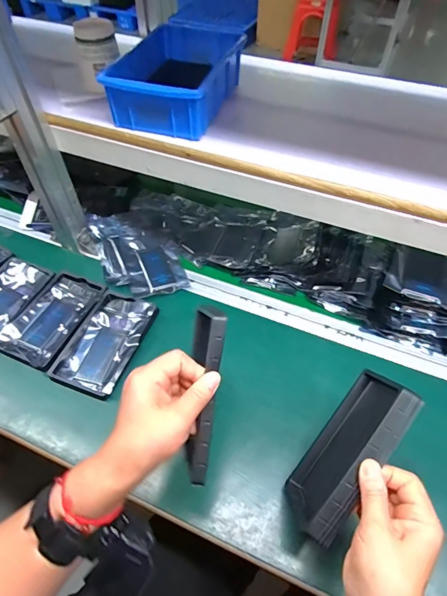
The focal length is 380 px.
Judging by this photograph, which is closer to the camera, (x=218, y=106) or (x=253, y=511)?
(x=253, y=511)

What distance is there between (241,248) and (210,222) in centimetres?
9.6

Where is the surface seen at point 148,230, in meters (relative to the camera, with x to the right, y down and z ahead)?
(-0.136, -0.120, 0.685)

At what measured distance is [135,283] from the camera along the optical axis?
61.5 centimetres

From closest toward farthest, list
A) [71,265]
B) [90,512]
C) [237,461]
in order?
[90,512], [237,461], [71,265]

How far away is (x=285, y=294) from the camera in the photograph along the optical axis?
0.616 meters

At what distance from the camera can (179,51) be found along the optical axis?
57.3cm

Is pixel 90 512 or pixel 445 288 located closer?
pixel 90 512

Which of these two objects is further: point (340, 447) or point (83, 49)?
point (83, 49)

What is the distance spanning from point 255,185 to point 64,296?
34.4 centimetres

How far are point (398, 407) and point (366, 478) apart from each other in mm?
68

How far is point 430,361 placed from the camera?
1.821ft

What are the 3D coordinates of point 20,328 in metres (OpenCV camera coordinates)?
(-0.301, 0.045, 0.565)

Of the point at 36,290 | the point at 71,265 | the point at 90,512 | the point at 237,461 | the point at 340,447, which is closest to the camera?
the point at 90,512

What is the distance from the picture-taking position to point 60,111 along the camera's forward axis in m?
0.527

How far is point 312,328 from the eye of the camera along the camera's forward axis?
1.934ft

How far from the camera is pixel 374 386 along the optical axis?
0.423m

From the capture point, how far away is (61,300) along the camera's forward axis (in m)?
0.599

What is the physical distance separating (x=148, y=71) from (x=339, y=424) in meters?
0.513

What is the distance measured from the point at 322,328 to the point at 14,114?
0.510 metres

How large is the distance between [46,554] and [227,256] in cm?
46.3

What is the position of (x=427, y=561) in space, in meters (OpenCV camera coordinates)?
(0.156, 0.201, 0.291)

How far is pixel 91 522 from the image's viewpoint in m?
0.313
